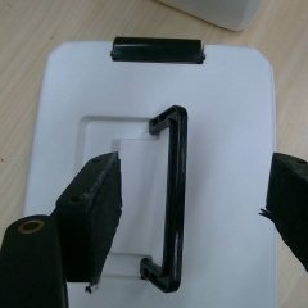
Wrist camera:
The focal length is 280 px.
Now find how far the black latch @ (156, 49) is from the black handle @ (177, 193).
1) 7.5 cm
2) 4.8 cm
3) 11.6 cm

3)

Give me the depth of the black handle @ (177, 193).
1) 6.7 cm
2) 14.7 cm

2)

